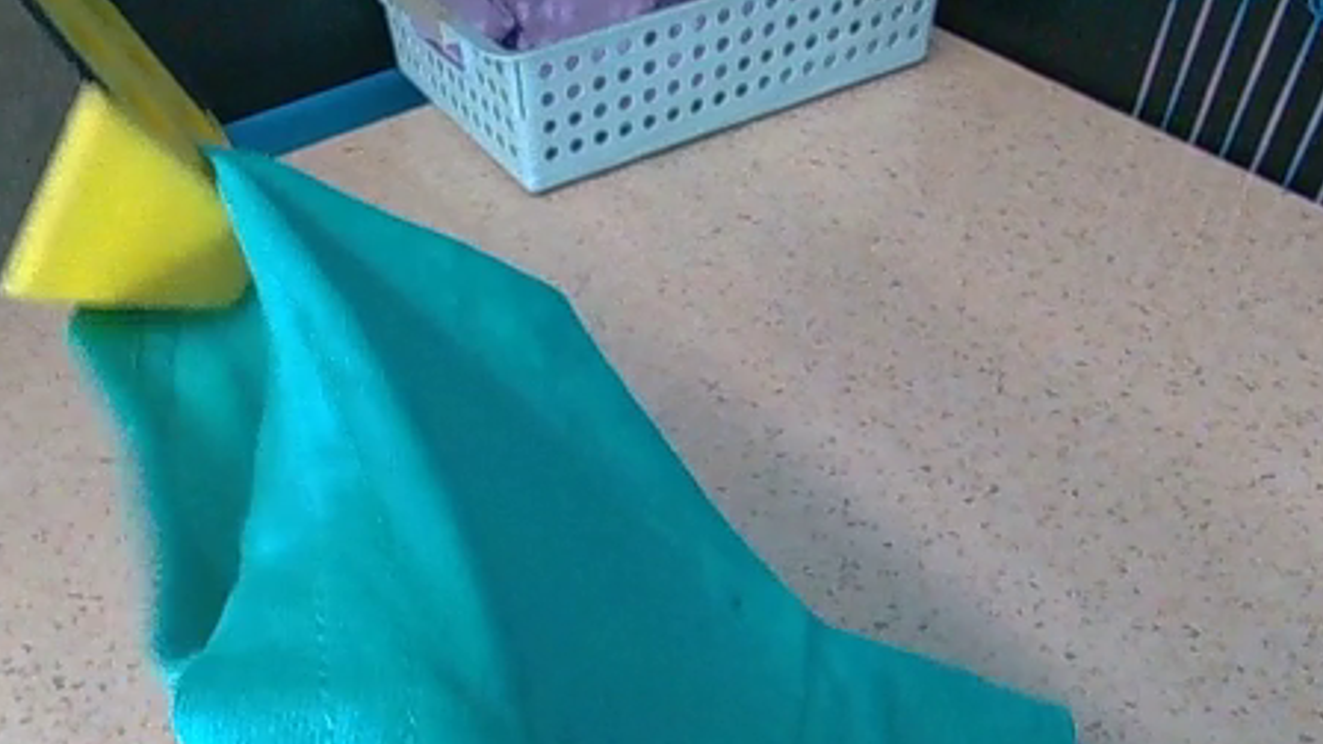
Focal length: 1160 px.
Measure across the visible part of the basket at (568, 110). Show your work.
Real span ≈ 31.7 cm
Edge pixels: (397, 59), (930, 27)
Span in the image = √((930 − 397)² + (59 − 27)²) = 534 px
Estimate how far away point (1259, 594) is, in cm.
40.4
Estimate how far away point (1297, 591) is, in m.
0.403
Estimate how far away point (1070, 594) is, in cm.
41.2
